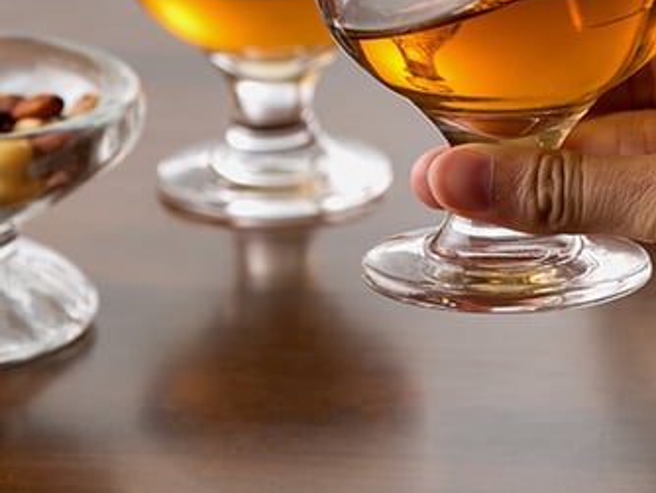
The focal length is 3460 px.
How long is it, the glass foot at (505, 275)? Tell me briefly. 61 mm.
